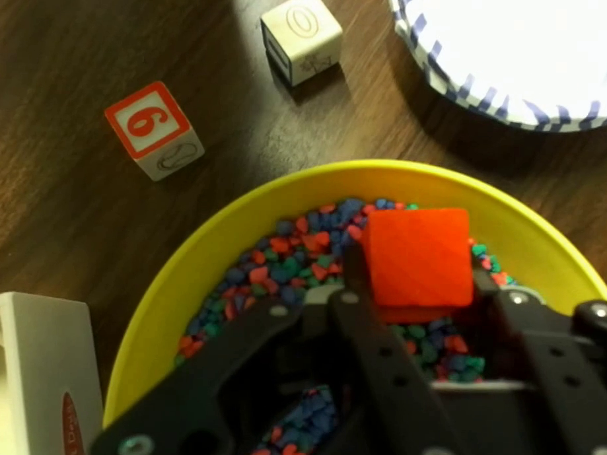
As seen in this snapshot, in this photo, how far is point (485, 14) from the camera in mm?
260

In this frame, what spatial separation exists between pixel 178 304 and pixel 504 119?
159mm

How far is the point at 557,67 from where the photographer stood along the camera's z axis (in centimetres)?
25.2

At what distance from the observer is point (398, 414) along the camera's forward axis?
0.257 ft

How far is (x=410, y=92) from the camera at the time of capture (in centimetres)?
26.0

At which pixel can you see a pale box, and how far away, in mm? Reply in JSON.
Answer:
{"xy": [53, 358], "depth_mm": 192}

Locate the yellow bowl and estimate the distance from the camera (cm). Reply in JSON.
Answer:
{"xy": [393, 172], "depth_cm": 17.5}

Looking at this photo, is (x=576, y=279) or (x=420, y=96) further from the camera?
(x=420, y=96)

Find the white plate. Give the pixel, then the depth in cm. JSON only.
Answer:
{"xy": [551, 47], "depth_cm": 25.6}

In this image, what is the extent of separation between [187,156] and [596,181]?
0.689 ft

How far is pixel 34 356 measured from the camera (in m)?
0.178

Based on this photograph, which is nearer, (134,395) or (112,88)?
(134,395)

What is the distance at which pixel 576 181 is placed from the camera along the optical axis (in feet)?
0.811

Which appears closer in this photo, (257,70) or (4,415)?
(4,415)

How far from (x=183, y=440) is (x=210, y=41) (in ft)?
0.762

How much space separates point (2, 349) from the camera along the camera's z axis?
0.229 meters

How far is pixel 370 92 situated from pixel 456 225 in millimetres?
136

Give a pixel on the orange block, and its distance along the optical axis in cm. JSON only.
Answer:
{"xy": [419, 253], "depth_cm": 14.3}

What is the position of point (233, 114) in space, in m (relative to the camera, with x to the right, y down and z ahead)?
(-0.037, -0.060, 0.257)

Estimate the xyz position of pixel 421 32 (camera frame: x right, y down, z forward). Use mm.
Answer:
(53, -88, 218)

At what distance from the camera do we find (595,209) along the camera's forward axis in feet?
0.800
